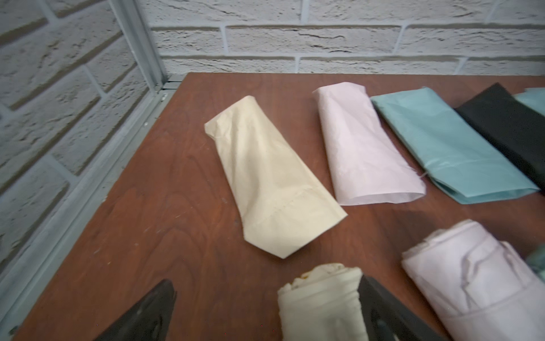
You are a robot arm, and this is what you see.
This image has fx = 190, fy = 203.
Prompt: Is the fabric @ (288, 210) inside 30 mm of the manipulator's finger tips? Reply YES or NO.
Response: NO

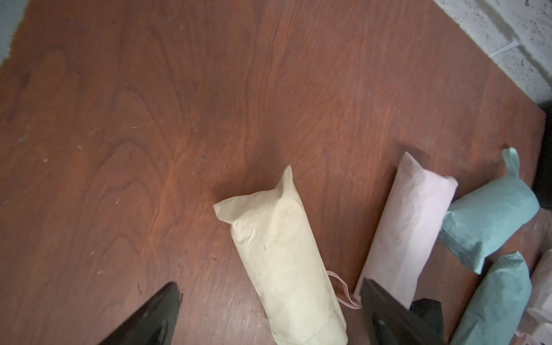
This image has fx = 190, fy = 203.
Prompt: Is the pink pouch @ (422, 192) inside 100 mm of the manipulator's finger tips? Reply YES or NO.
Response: NO

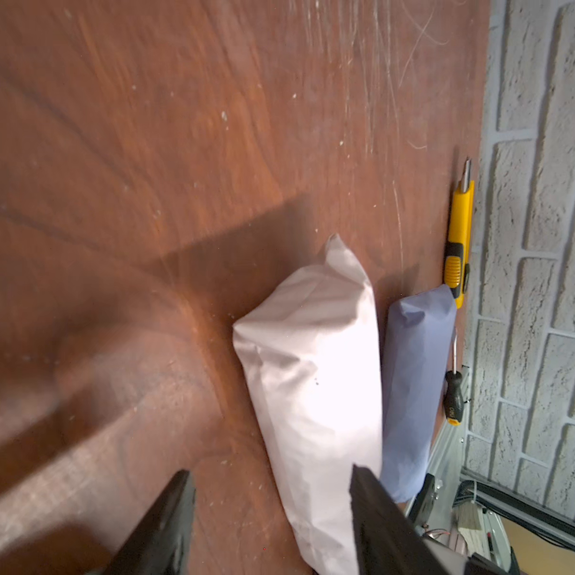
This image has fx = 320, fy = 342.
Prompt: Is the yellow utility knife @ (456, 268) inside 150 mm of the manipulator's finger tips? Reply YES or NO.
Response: NO

